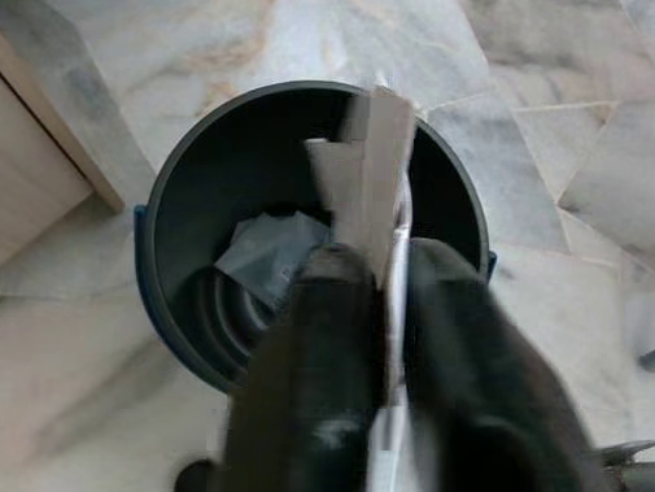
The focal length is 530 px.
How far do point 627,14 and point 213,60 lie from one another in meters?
0.732

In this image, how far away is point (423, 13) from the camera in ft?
2.702

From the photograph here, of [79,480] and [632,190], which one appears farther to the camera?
[632,190]

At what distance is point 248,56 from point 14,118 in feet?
1.377

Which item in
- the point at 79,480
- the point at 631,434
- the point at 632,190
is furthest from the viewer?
the point at 632,190

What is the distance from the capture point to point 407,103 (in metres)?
0.075

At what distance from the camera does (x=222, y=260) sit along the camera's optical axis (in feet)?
2.085

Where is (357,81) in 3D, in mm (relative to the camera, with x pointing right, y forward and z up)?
(44, 771, 245)

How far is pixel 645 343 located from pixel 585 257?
0.144 m

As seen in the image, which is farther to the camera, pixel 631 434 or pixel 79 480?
pixel 631 434

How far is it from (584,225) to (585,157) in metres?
0.115

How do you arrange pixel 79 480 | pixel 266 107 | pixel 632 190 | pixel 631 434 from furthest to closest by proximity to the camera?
1. pixel 632 190
2. pixel 631 434
3. pixel 79 480
4. pixel 266 107

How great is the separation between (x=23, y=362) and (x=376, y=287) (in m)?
0.651

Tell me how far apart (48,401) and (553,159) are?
2.490 ft

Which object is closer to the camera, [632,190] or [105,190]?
[105,190]

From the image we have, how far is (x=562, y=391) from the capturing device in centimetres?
6.5

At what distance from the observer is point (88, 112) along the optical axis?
0.695m

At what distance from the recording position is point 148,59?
730 mm

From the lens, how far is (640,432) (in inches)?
27.66

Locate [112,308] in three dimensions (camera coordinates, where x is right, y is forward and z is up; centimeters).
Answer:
(-26.0, 63.9, -7.5)

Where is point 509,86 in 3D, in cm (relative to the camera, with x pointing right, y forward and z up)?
(28.8, 81.8, 25.3)

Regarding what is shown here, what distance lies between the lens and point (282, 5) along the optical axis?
784 millimetres

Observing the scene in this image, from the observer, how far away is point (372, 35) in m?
0.796
